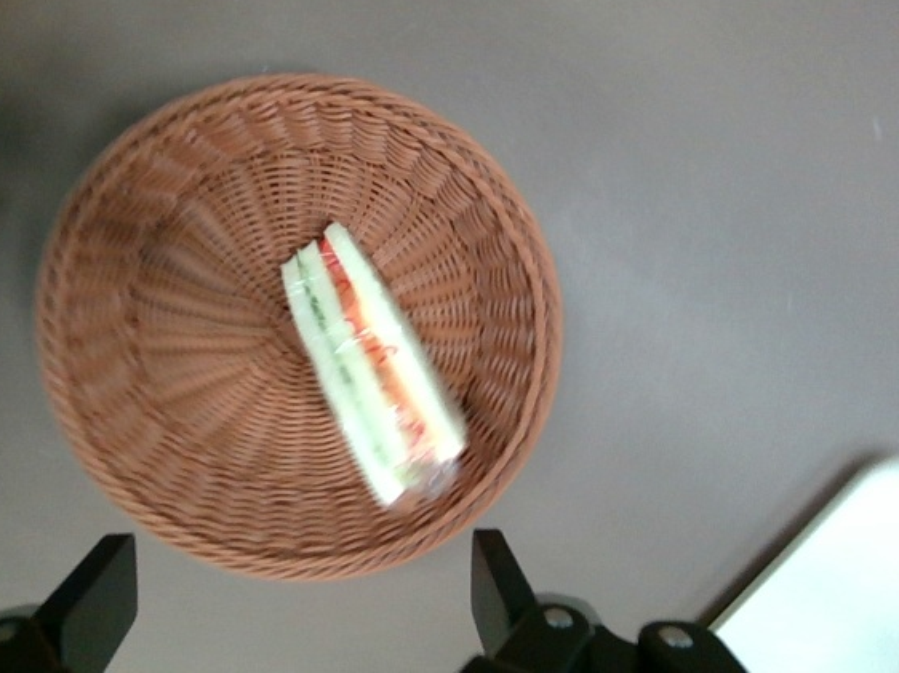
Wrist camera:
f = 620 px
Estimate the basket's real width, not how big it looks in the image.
approximately 11.4 inches
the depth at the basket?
approximately 15.4 inches
